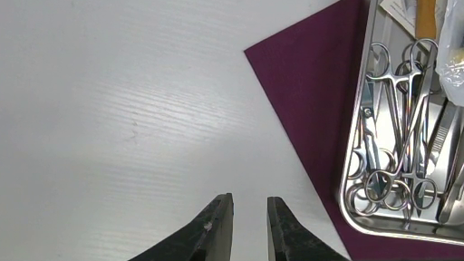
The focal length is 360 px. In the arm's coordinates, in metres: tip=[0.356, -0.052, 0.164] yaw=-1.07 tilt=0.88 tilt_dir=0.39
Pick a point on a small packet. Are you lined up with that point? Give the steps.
Small packet: at (462, 54)
Going straight down, the gripper lands at: (233, 180)
Offset right in the image ≈ 0.196 m
Offset up in the image ≈ 0.106 m
Image right, in the arm's axes = (cos(yaw), sin(yaw)) = (cos(-1.07), sin(-1.07)) = (0.480, -0.877)
Image up, in the arm's axes = (-sin(yaw), cos(yaw)) = (0.877, 0.480)
Move = offset right × image right + offset up × image up = 0.196 × (0.480, -0.877) + 0.106 × (0.877, 0.480) = (0.187, -0.121) m
Goal = tip + move = (0.356, -0.052) + (0.187, -0.121) = (0.543, -0.173) m
Length of the move = √(0.187² + (-0.121)²) = 0.223 m
Lined up (within 0.02 m)? 0.223 ≥ 0.02, so no
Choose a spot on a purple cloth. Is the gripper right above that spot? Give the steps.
Purple cloth: at (305, 65)
Going straight down, the gripper lands at: (233, 180)
Offset right in the image ≈ 0.062 m
Offset up in the image ≈ 0.097 m
Image right, in the arm's axes = (cos(yaw), sin(yaw)) = (cos(-1.07), sin(-1.07)) = (0.480, -0.877)
Image up, in the arm's axes = (-sin(yaw), cos(yaw)) = (0.877, 0.480)
Move = offset right × image right + offset up × image up = 0.062 × (0.480, -0.877) + 0.097 × (0.877, 0.480) = (0.115, -0.008) m
Goal = tip + move = (0.356, -0.052) + (0.115, -0.008) = (0.471, -0.060) m
Length of the move = √(0.115² + (-0.008)²) = 0.115 m
Lined up (within 0.02 m)? 0.115 ≥ 0.02, so no
